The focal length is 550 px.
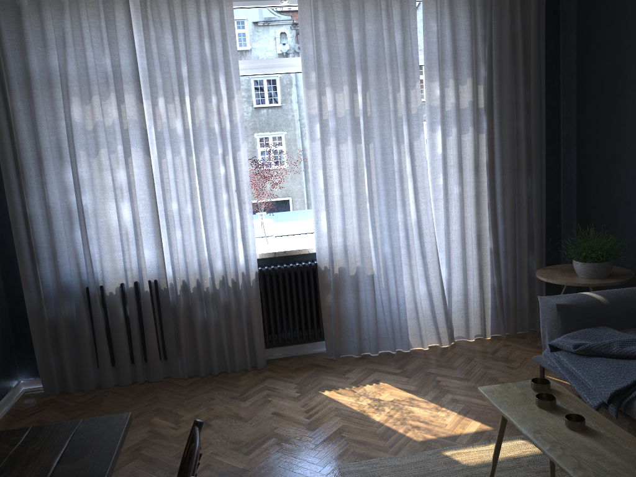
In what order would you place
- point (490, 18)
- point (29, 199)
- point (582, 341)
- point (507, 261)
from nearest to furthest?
point (582, 341)
point (29, 199)
point (490, 18)
point (507, 261)

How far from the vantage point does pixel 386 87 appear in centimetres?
388

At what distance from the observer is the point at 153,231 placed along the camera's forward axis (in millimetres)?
3832

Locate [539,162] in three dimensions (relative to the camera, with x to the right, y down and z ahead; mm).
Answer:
(1676, -643, 4169)

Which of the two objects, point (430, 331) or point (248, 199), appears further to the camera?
point (430, 331)

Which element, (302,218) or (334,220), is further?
(302,218)

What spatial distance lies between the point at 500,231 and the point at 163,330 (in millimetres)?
2616

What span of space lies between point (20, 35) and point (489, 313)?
12.5ft

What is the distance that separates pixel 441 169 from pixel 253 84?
1552 millimetres

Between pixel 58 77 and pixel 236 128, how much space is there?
1.20 meters

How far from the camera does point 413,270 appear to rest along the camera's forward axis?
161 inches

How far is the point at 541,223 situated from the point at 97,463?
3.67m

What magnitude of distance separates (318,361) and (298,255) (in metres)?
0.81

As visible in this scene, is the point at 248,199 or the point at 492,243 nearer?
the point at 248,199

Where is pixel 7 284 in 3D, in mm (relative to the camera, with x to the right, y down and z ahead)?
(-2192, 260, 3891)

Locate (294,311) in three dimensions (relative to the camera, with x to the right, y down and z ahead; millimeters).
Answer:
(-173, 478, 4098)

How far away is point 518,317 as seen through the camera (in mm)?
4369

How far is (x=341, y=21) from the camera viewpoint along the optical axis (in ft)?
12.5

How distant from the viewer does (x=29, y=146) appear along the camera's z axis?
142 inches

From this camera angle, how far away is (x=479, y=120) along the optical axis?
4039 mm

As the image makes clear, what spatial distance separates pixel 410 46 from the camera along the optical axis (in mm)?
3880

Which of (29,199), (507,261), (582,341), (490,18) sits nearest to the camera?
(582,341)

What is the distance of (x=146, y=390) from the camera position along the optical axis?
3.84 m
